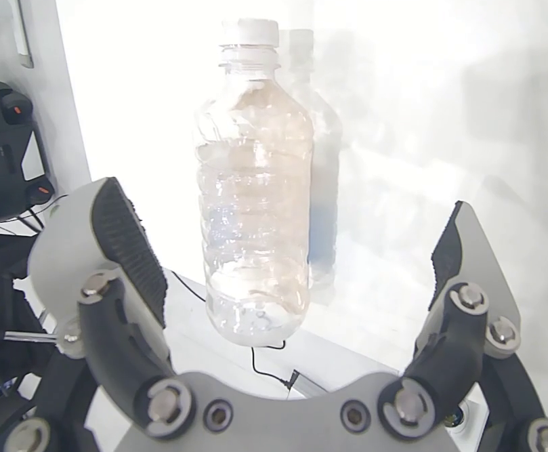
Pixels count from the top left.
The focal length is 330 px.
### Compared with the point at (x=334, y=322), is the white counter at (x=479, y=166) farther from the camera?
nope

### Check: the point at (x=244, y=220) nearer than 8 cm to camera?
nope

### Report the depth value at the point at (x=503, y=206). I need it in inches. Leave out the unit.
5.9

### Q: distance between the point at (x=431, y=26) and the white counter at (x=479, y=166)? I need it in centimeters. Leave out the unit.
7.0

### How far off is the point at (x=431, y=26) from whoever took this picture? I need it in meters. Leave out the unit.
0.132

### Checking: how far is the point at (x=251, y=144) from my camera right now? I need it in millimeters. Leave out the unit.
158

